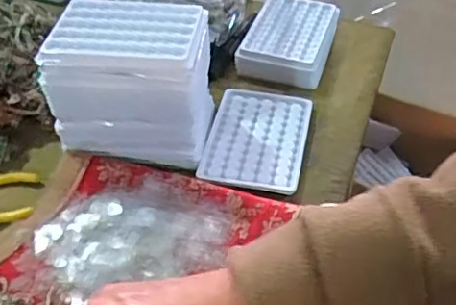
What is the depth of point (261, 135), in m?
0.58
